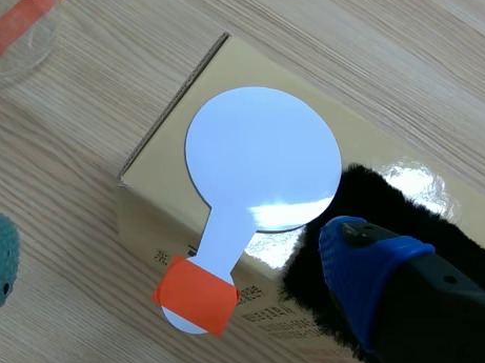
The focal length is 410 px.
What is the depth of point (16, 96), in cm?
28.1
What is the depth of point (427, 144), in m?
0.335
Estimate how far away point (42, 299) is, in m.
0.245
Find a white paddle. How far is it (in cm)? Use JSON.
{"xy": [259, 160], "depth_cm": 18.1}
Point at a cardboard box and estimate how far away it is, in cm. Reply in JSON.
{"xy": [359, 144], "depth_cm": 19.4}
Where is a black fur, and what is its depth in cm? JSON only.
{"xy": [432, 218], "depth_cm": 18.0}
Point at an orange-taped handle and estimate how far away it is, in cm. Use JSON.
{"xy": [196, 300], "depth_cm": 15.9}
